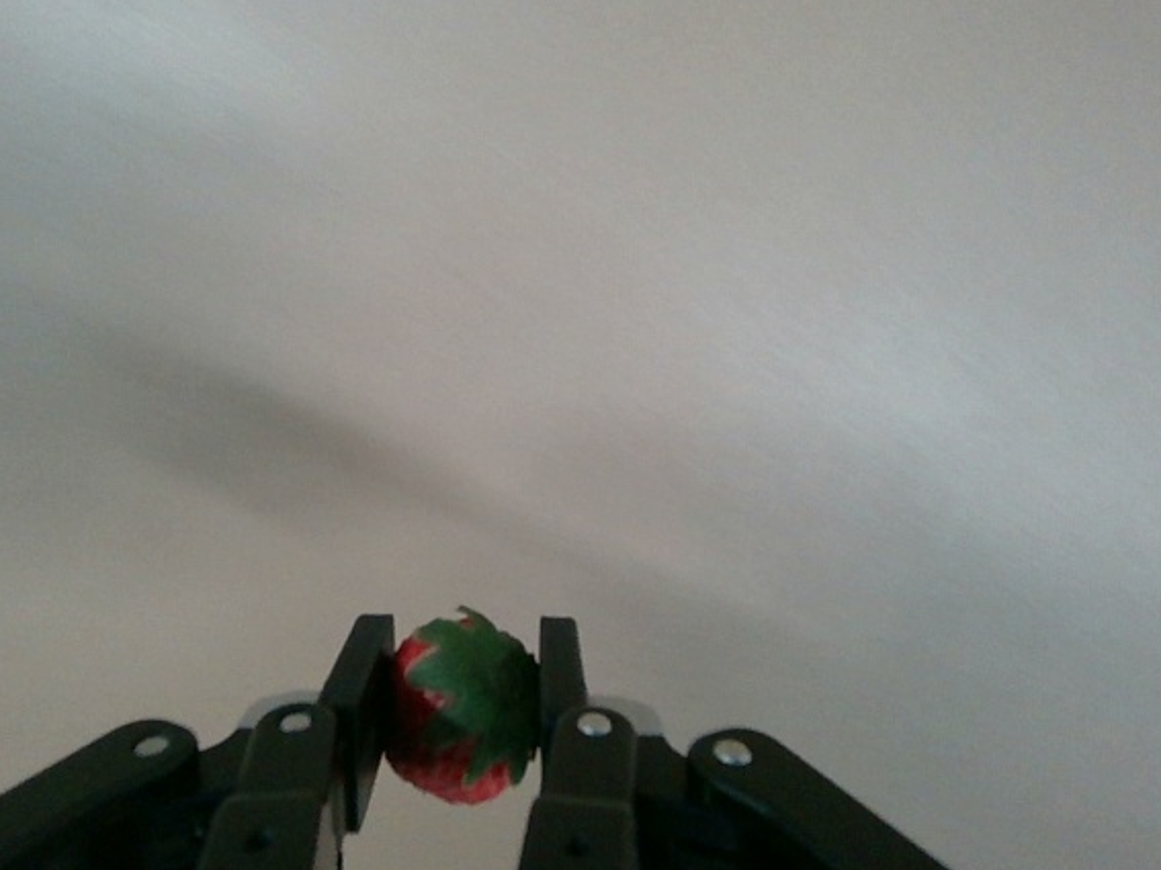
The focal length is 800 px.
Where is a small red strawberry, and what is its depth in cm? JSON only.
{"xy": [463, 733], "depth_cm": 13.4}
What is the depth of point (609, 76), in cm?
24.5
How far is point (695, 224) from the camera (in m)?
0.252
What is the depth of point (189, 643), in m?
0.272
